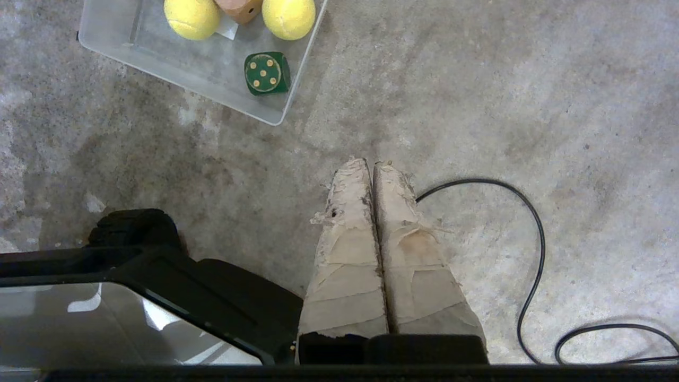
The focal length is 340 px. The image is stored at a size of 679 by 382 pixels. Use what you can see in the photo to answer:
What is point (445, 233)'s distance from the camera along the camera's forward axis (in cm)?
52.8

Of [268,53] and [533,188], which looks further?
[533,188]

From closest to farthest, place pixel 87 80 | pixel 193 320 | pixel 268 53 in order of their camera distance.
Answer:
1. pixel 193 320
2. pixel 268 53
3. pixel 87 80

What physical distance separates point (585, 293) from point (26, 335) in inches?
28.62

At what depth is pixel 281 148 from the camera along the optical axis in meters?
0.508

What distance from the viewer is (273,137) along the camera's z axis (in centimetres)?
50.4

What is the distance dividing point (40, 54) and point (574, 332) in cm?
93.7

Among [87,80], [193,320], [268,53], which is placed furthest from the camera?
[87,80]

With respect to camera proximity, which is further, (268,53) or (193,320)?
(268,53)

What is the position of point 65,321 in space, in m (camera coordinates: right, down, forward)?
(-0.248, 0.116, 0.306)

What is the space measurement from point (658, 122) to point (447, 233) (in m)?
0.329

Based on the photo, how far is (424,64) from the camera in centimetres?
46.6

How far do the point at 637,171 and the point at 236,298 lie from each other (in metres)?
0.581

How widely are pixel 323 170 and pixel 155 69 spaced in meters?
0.267

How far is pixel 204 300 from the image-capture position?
33.8 cm

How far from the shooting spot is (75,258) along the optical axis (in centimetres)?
33.2

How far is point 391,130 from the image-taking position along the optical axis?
492 millimetres

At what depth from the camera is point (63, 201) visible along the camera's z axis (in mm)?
549

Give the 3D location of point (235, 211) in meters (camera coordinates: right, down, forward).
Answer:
(-0.166, 0.029, 0.538)

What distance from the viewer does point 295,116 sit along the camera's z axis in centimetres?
49.4

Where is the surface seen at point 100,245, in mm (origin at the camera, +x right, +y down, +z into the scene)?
(-306, 66, 432)

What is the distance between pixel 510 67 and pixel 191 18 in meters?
0.418
